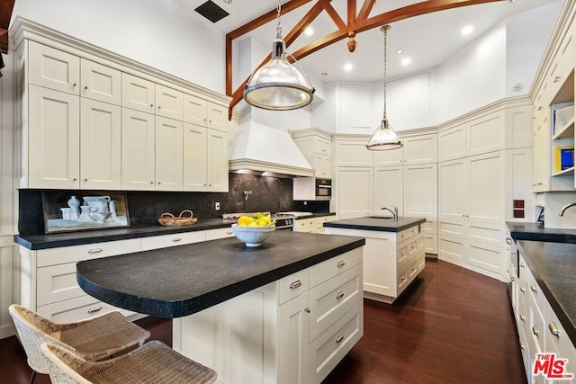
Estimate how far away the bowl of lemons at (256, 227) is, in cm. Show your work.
Edge pixels: (232, 229), (275, 229)
Real size ≈ 27.4 cm
Size in the image = 275 - 232 = 43 px
Focal length ≈ 270 px
Depth = focal length × real size / size in the image = 270 × 27.4 / 43 = 172.0 cm
